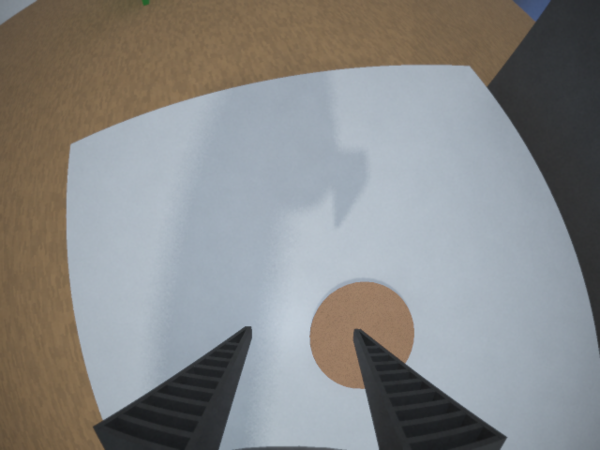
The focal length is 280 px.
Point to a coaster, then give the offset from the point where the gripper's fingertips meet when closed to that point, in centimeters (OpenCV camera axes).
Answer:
(363, 313), offset (5.5, 1.7, 8.8)

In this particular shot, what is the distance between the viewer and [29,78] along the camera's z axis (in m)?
1.208

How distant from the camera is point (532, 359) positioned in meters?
0.238

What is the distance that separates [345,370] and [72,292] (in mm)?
283

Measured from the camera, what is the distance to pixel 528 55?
357mm

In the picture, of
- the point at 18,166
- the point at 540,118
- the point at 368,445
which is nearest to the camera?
the point at 368,445

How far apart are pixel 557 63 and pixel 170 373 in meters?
0.731

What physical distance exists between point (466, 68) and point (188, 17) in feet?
5.960

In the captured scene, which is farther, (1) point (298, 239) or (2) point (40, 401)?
(2) point (40, 401)

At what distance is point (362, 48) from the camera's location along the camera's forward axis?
1402mm

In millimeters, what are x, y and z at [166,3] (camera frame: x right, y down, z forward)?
(-995, -1652, 1495)

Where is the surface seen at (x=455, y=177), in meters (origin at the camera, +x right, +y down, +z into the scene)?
(0.188, -0.057, 0.306)

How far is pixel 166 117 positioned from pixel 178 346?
0.838ft

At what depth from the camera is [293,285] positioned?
250 millimetres

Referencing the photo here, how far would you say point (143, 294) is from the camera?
233 mm

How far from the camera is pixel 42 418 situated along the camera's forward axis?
0.634m

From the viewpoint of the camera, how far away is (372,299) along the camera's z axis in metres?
0.248

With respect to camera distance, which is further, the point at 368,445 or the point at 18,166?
the point at 18,166
